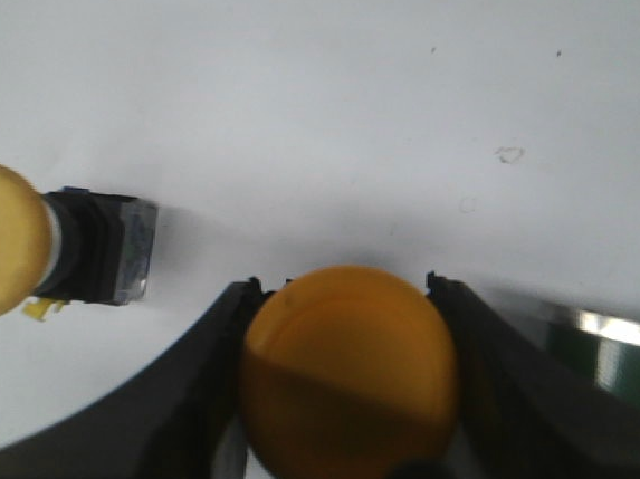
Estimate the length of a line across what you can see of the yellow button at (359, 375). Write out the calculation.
Physical size ≈ 3.9 cm
Opposite edges: (240, 375), (456, 375)
Size in the image = 456 - 240 = 216 px
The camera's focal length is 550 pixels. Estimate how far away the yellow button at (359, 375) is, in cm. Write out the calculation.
Distance = focal length × physical size / size in the image = 550 × 3.9 / 216 = 9.9 cm
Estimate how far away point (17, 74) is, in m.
0.214
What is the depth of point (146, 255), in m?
0.198
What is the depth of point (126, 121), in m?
0.208
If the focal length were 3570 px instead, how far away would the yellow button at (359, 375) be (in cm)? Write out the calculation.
Distance = focal length × physical size / size in the image = 3570 × 3.9 / 216 = 64.5 cm
